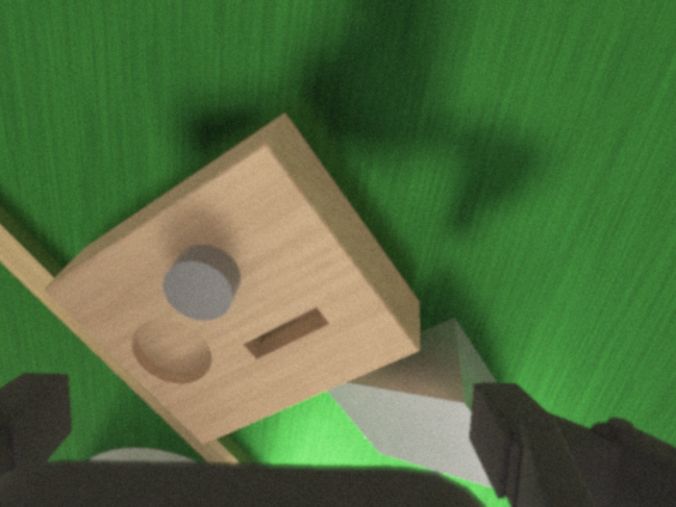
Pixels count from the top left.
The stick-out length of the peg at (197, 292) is 8 mm.
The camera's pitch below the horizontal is 59 deg.
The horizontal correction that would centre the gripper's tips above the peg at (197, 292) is 28 mm.
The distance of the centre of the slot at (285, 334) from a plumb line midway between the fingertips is 4 mm.
